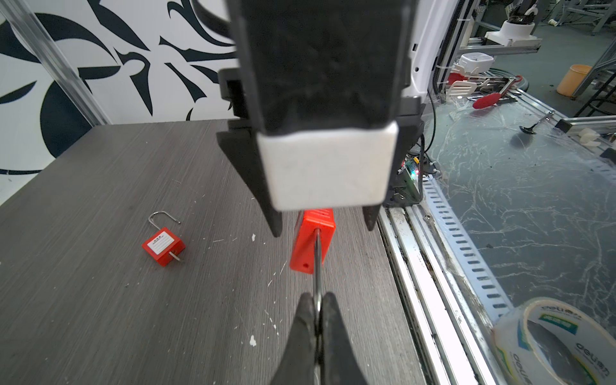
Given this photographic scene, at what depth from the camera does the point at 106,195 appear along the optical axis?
424 millimetres

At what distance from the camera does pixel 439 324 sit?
267 millimetres

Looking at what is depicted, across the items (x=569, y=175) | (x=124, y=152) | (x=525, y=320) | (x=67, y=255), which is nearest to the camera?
(x=525, y=320)

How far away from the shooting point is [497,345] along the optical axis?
0.24 metres

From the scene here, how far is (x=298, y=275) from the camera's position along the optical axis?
311 mm

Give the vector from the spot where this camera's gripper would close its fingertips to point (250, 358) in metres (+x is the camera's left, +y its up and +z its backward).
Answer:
(0.075, -0.137, -0.153)

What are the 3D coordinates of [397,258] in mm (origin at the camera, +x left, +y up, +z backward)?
(-123, -105, -326)

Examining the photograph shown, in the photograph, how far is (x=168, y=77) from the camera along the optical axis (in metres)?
0.60

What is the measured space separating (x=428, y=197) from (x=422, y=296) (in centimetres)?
17.6

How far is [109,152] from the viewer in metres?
0.52

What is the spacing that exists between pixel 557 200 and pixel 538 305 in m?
0.26

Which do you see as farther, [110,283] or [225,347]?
[110,283]

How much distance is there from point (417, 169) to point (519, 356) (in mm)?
302

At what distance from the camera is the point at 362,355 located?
0.817ft

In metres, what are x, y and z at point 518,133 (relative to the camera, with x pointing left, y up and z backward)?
(-0.498, 0.116, -0.530)

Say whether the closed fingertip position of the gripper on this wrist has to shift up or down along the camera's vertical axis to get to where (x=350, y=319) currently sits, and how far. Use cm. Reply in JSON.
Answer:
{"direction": "down", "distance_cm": 11.0}

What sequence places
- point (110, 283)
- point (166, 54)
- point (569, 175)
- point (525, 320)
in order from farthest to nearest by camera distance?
point (166, 54), point (569, 175), point (110, 283), point (525, 320)

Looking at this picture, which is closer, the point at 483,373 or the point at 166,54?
the point at 483,373

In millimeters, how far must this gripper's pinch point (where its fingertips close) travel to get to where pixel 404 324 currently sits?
236

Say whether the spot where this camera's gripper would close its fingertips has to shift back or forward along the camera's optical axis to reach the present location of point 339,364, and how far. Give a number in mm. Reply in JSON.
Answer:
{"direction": "back", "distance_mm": 35}

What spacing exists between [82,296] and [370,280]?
400mm

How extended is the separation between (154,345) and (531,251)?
530mm

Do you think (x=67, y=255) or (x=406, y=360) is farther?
(x=67, y=255)

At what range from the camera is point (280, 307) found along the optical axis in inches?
11.12

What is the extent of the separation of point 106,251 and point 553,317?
2.007ft

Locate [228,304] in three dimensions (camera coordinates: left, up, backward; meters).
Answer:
(0.117, -0.150, -0.286)

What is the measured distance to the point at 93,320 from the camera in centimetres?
27.6
